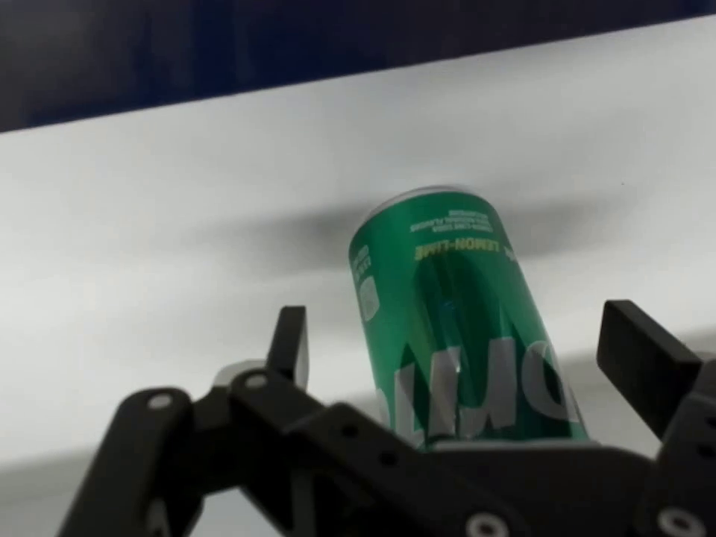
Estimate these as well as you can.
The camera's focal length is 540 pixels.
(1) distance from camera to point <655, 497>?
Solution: 7.4 cm
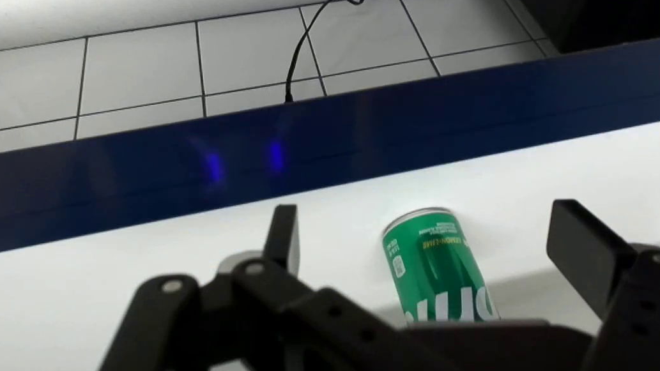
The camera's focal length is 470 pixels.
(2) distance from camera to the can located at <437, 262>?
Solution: 29.8 cm
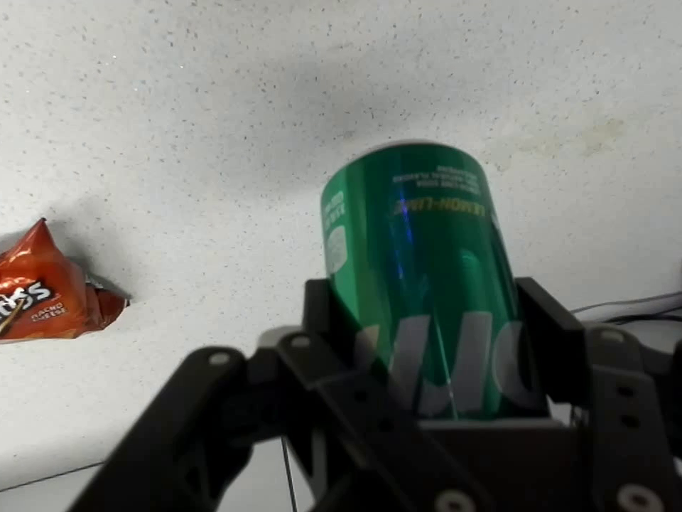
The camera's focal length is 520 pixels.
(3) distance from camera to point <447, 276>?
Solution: 13.4 cm
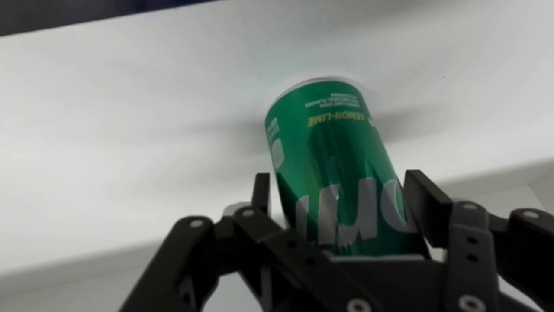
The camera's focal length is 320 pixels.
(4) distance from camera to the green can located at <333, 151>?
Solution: 13.9 cm
